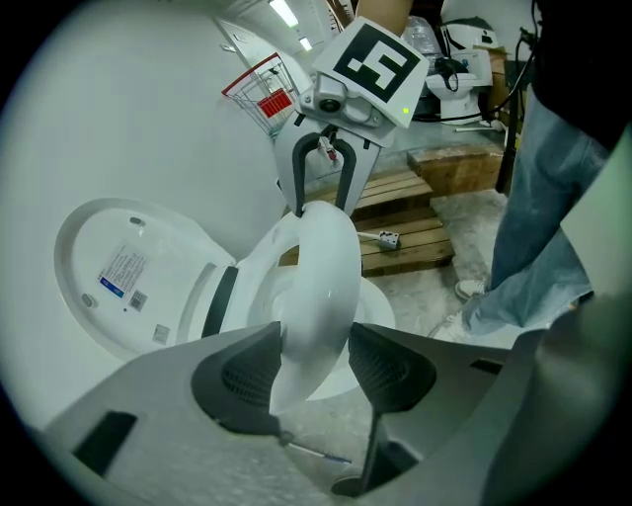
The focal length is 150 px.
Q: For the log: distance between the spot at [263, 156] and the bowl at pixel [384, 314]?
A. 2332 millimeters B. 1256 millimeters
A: B
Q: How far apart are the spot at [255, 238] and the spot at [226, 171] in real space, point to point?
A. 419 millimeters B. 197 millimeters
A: A
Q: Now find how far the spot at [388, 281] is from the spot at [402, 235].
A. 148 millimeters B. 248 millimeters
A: B
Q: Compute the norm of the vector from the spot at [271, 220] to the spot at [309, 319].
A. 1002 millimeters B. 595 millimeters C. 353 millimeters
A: A
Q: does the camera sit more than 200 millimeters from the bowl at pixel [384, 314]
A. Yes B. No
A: A
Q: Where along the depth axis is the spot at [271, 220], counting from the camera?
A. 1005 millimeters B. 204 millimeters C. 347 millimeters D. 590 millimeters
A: A
